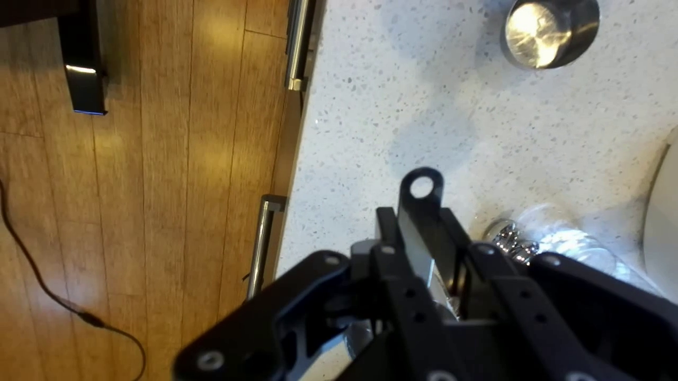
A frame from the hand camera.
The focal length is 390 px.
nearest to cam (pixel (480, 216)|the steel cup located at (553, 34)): the steel cup located at (553, 34)
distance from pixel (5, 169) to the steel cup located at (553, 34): 1575 mm
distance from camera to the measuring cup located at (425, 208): 170 mm
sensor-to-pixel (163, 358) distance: 1808 mm
